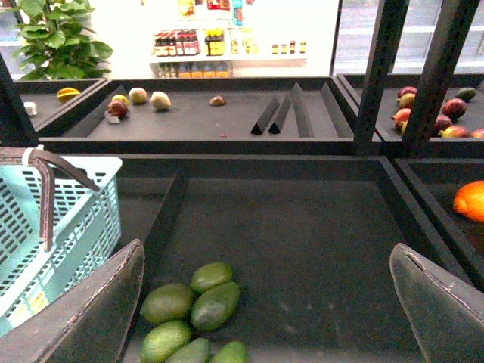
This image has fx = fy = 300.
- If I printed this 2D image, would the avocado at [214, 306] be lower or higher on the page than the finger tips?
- Lower.
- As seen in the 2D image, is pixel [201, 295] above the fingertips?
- No.
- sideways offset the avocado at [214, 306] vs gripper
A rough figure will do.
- 6 cm to the left.
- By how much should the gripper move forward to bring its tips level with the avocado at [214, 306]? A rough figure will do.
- 25 cm.
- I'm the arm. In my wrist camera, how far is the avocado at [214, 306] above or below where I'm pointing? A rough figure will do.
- 35 cm down.
